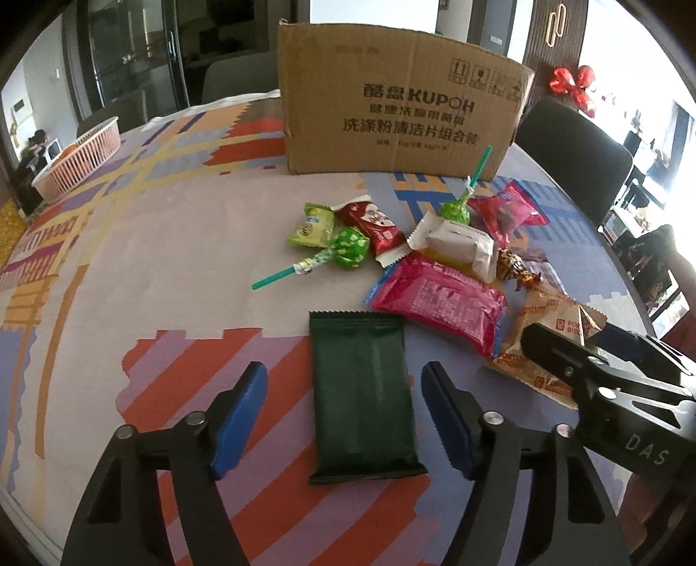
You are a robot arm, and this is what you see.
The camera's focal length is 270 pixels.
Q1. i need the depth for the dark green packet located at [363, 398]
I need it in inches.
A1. The depth is 4.8 inches.

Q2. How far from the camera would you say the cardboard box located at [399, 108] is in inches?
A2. Estimated at 7.3 inches.

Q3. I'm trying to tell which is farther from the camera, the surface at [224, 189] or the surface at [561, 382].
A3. The surface at [224, 189] is more distant.

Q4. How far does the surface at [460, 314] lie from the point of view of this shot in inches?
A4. Looks like 5.5 inches.

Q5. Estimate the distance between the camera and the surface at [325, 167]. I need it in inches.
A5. About 9.2 inches from the camera.

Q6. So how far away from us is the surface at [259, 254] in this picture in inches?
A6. Somewhere near 7.1 inches.

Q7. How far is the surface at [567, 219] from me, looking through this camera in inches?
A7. Close to 9.5 inches.

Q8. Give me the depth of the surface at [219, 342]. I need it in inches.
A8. It's about 5.6 inches away.

